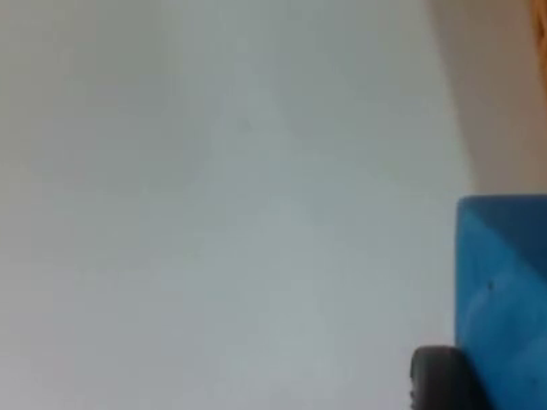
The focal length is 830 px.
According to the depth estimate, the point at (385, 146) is 292 mm from the camera.
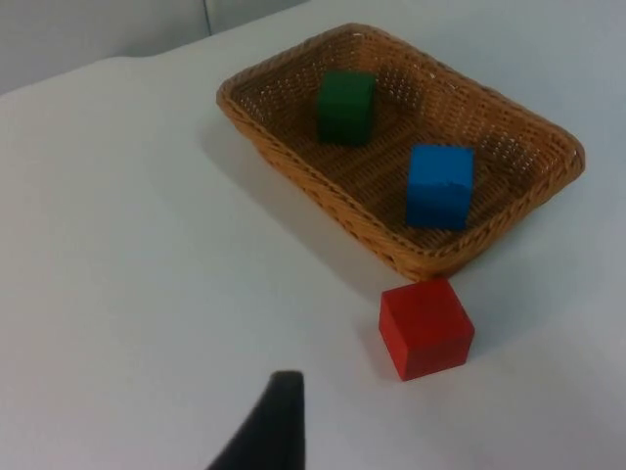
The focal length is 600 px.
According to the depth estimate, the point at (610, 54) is 692 mm from the camera.
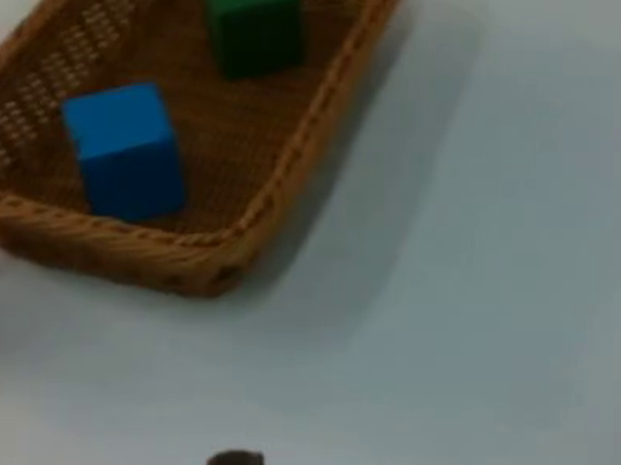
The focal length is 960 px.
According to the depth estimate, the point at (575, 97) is 587 mm from the camera.
